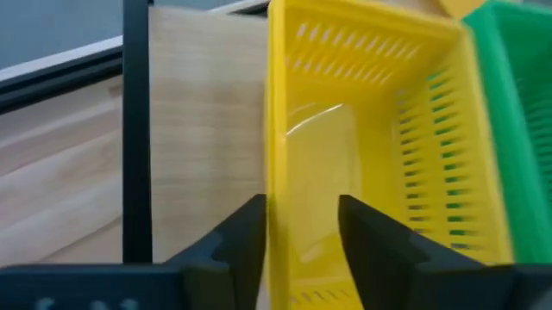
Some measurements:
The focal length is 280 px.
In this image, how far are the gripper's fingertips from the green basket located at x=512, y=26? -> 17.3cm
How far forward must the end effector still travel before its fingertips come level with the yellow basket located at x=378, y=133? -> 9.2cm
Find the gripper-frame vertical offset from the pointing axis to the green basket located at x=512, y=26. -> up 7.3cm
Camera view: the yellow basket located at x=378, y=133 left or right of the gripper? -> right
